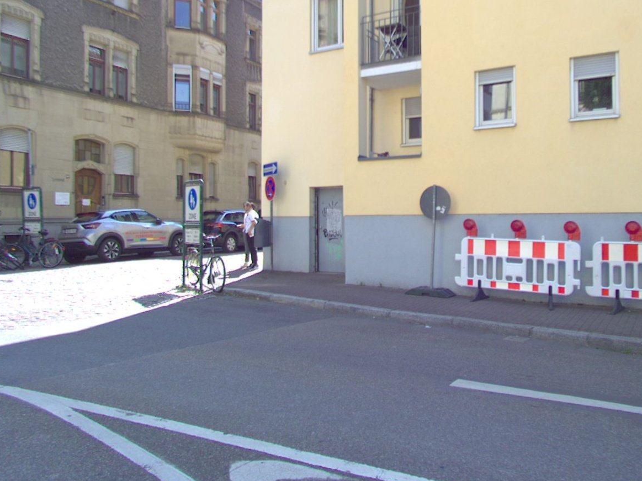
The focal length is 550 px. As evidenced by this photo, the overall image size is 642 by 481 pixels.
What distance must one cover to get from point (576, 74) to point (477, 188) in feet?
7.92

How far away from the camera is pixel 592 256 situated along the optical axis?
27.5 ft

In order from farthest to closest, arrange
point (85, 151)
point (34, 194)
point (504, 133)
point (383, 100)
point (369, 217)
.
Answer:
point (85, 151), point (34, 194), point (383, 100), point (369, 217), point (504, 133)

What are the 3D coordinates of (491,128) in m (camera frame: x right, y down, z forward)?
(2.94, -1.87, 9.21)

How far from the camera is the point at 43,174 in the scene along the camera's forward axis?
18628mm

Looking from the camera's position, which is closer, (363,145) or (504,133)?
(504,133)

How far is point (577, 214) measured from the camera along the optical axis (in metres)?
8.50

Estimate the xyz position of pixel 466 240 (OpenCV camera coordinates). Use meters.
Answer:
(2.57, 0.00, 9.50)

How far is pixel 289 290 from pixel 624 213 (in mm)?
5879

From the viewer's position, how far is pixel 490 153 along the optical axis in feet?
30.3

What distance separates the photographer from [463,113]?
31.2ft

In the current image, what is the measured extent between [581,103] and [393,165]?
3.44 metres

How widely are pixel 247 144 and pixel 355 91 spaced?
17.1 meters

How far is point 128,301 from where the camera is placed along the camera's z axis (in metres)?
9.88

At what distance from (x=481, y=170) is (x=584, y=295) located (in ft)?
8.57

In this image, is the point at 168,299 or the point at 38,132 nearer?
the point at 168,299

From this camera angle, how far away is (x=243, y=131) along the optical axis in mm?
26920

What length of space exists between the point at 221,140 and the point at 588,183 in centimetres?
1857

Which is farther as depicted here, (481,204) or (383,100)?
(383,100)

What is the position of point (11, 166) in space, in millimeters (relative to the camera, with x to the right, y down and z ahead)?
(-9639, -2297, 18037)

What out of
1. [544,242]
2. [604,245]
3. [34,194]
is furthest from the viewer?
[34,194]

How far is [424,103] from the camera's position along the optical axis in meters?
9.89

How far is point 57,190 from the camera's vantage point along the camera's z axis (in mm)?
19066
